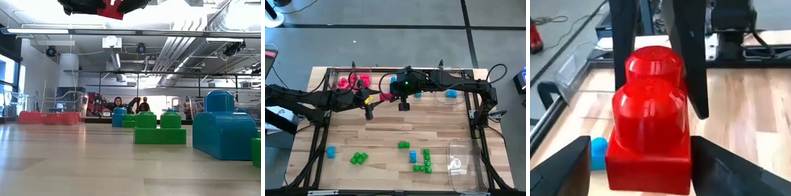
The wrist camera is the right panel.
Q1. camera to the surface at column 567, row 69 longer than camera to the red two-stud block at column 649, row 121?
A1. Yes

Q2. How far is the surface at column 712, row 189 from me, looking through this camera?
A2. 8.8 centimetres

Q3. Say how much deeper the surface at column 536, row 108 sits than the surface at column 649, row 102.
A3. 200.4 centimetres

